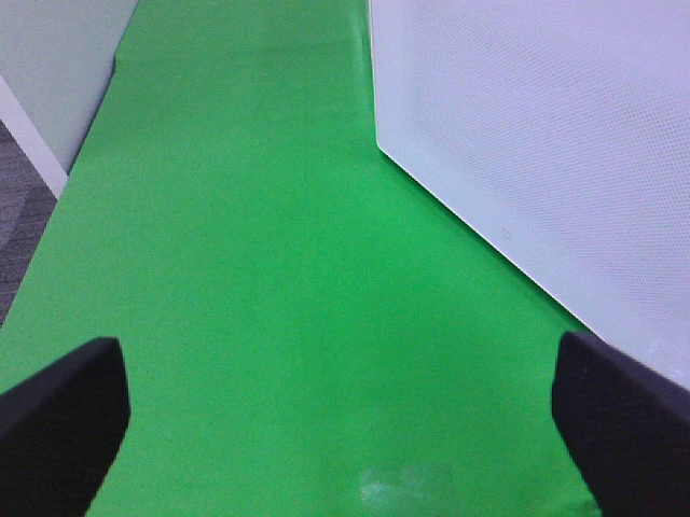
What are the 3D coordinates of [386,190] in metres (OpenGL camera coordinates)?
(0.043, 0.045, -0.527)

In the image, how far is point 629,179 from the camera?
0.989ft

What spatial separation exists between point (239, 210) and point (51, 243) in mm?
184

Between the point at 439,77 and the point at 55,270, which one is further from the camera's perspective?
the point at 55,270

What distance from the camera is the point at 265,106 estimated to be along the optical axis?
0.644m

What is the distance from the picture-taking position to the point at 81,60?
0.662 meters

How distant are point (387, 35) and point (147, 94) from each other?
1.239 ft

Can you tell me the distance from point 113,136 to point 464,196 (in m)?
0.421

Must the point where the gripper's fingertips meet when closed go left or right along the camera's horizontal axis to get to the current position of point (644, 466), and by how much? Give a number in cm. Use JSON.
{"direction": "right", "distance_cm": 5.1}

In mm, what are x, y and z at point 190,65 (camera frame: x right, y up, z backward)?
(-206, 230, -724)

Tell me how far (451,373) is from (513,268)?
113 mm

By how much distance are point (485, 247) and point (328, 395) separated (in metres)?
0.190

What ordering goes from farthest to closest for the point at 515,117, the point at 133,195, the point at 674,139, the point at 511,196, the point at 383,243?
the point at 133,195 > the point at 383,243 > the point at 511,196 > the point at 515,117 > the point at 674,139

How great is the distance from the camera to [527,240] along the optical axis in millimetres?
411

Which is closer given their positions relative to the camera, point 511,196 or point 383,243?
point 511,196

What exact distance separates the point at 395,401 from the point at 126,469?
7.53 inches

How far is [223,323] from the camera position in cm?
44.2

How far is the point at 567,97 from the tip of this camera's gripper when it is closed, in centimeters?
25.7

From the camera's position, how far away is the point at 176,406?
39.7cm

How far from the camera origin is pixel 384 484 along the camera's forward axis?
344 mm

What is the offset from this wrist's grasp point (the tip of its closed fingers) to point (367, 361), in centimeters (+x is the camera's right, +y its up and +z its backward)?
(1.8, -6.4, -28.4)

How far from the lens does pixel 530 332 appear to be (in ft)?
1.334

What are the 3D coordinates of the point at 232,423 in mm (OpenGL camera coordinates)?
(-79, -135, -383)

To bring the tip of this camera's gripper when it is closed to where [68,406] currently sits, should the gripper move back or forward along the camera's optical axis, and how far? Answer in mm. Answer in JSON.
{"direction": "back", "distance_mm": 24}

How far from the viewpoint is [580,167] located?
32.9 centimetres

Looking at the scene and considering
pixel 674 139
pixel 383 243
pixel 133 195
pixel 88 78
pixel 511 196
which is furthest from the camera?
pixel 88 78

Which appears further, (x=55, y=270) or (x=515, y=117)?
(x=55, y=270)
